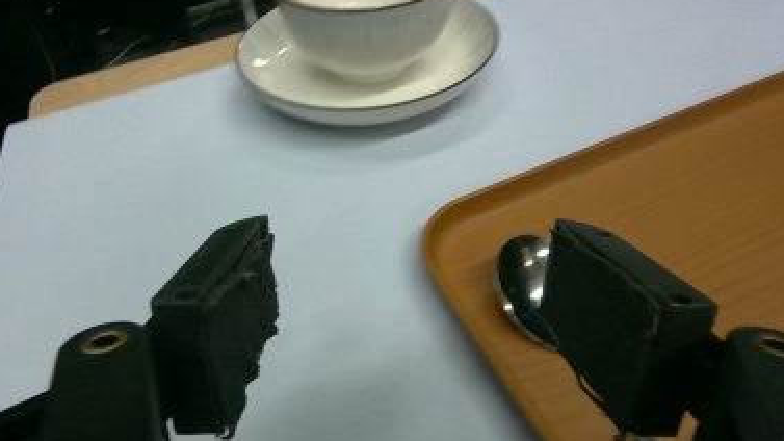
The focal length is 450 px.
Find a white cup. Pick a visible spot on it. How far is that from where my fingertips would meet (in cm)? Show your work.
Where the fingertips would meet: pixel (406, 265), depth: about 11.4 cm
White cup: pixel (362, 28), depth: about 25.6 cm
Ahead = object depth - fingertip depth = 25.6 - 11.4 = 14.2 cm
Right of the fingertips: about -1.3 cm
Down from the fingertips: about -12.5 cm
Total distance = sqrt(ahead^2 + right^2 + down^2) = sqrt(14.2^2 + (-1.3)^2 + (-12.5)^2) = 19.0 cm
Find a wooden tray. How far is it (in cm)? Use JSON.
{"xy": [691, 186], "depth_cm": 23.7}
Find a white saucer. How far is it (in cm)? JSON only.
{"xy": [298, 88], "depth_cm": 31.4}
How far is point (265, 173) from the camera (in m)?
0.276
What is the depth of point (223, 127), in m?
0.311
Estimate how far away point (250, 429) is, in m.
0.176
